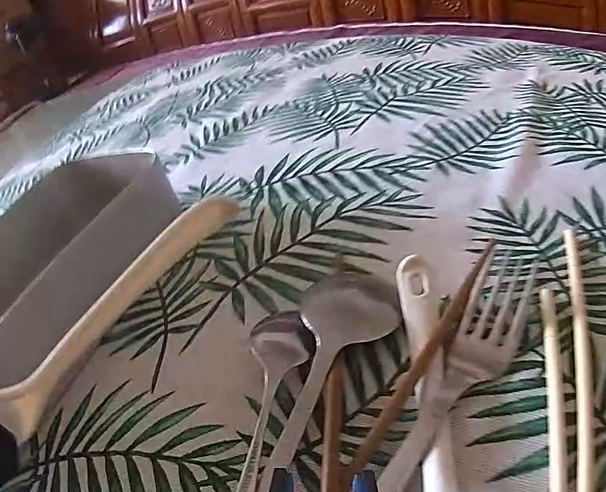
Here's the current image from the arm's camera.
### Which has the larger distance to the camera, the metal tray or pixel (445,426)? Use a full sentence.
As for the metal tray and pixel (445,426), the farther away is the metal tray.

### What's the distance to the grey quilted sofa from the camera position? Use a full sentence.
This photo doesn't show any grey quilted sofa.

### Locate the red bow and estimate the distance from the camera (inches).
I'd need a view that shows the red bow, and this one doesn't.

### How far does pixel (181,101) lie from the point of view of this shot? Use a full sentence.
Pixel (181,101) sits 21.6 inches from the camera.

